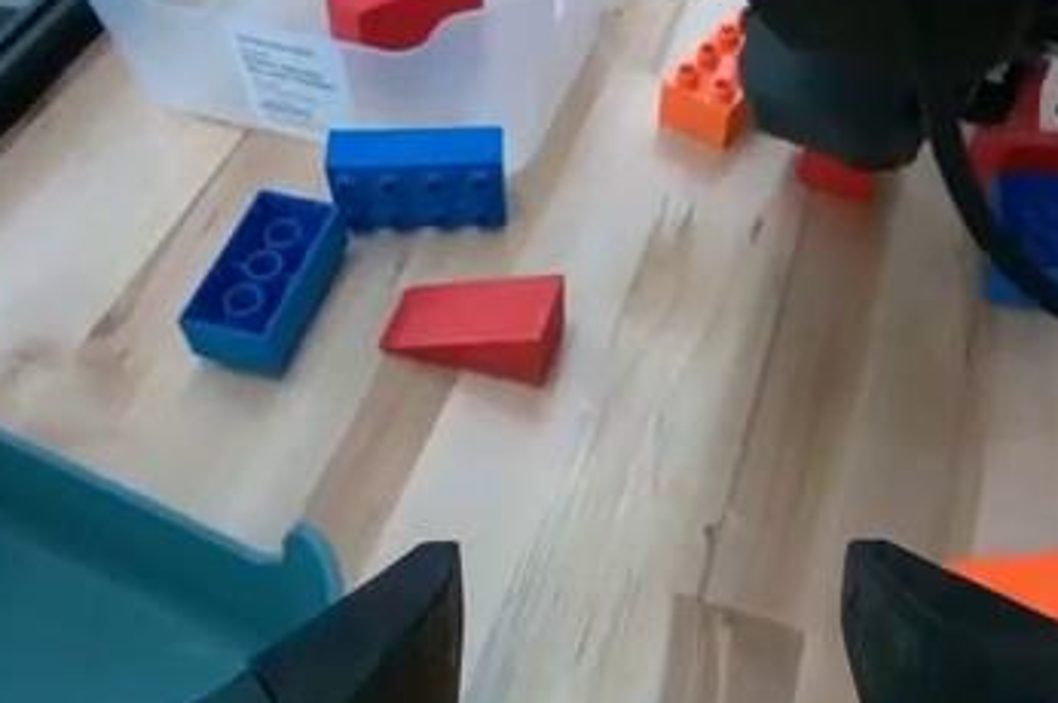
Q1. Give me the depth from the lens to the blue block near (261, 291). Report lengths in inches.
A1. 13.1 in

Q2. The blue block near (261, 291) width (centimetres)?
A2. 3.8 cm

